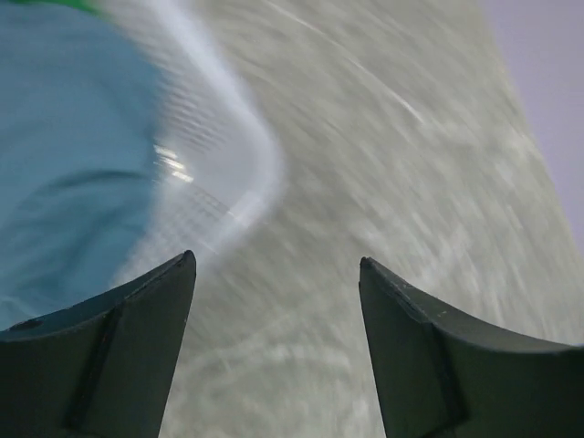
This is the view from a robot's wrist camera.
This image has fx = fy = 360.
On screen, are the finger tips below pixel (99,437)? Nope.
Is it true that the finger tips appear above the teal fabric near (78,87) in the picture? Nope.
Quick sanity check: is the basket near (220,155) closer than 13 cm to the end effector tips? Nope.
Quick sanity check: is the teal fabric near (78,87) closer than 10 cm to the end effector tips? Nope.
